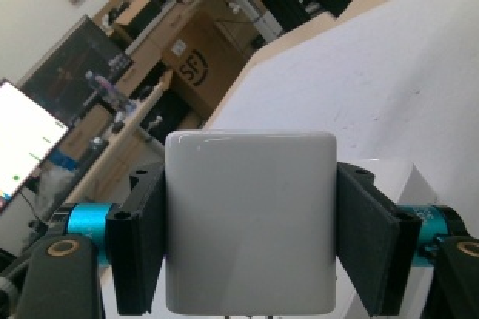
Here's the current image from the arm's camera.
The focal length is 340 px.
Prompt: Looking at the glossy white plug block at pixel (251, 181), how wide is it?
Response: Around 4.1cm

